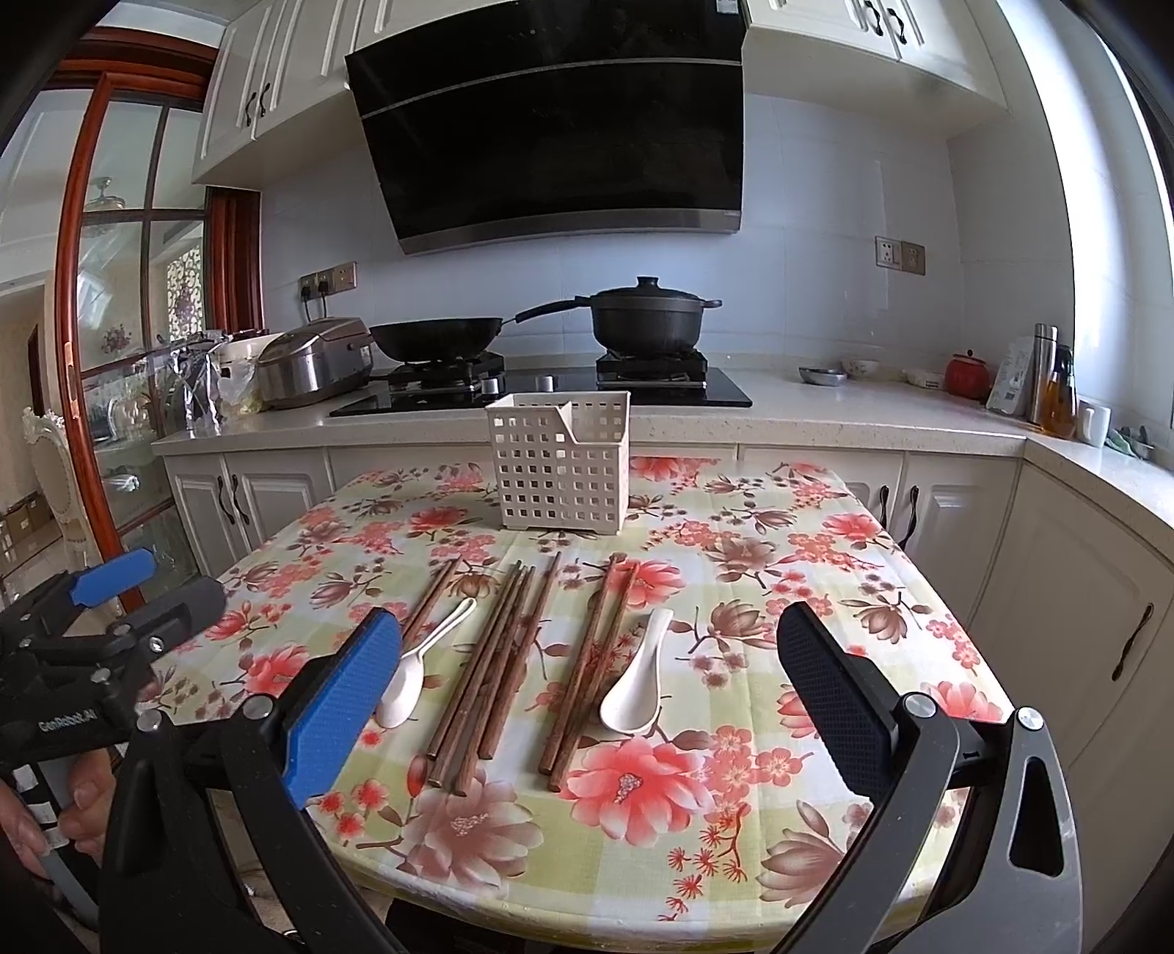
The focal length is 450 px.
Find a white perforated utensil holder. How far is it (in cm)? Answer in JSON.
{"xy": [561, 463], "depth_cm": 48.8}
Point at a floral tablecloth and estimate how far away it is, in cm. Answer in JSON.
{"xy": [734, 732], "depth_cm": 24.8}
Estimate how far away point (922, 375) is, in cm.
97.2
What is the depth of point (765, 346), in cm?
112.4
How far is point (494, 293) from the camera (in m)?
1.18
